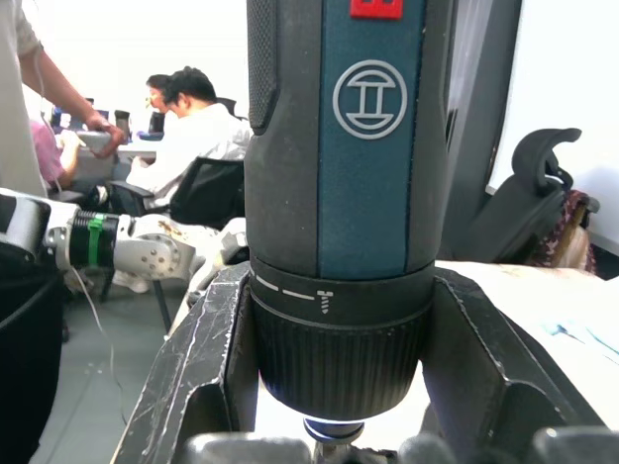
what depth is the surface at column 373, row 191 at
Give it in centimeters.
6.5cm
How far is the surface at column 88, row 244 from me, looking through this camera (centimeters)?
37.6cm
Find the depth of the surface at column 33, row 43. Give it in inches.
32.1in
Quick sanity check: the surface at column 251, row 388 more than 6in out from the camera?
No
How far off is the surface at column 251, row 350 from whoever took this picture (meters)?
0.077m
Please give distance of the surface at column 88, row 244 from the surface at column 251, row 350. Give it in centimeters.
36.1cm
